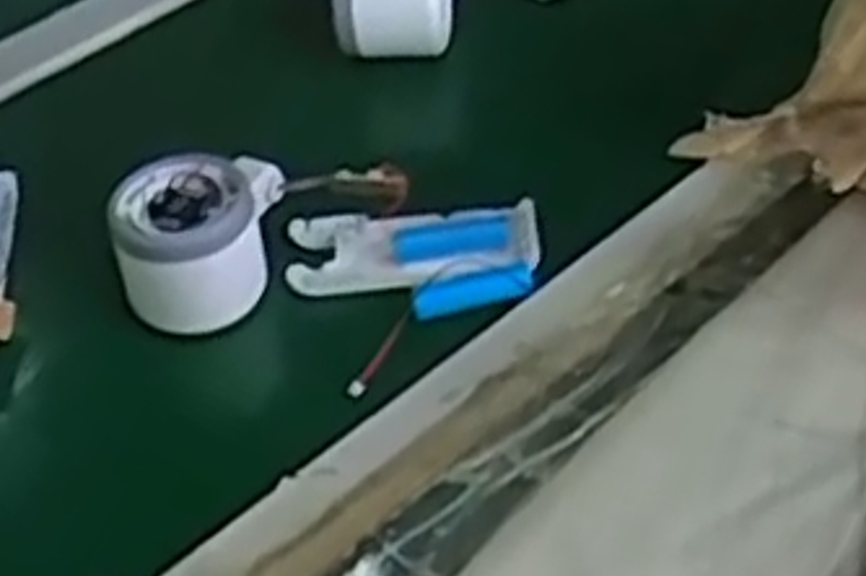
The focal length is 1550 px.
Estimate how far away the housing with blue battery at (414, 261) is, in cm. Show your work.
Edges: (283, 275), (541, 254)
Real span ≈ 10.9 cm
Span in the image = √((541 - 283)² + (275 - 254)²) = 259 px
Depth = focal length × real span / span in the image = 1550 × 10.9 / 259 = 65.2 cm
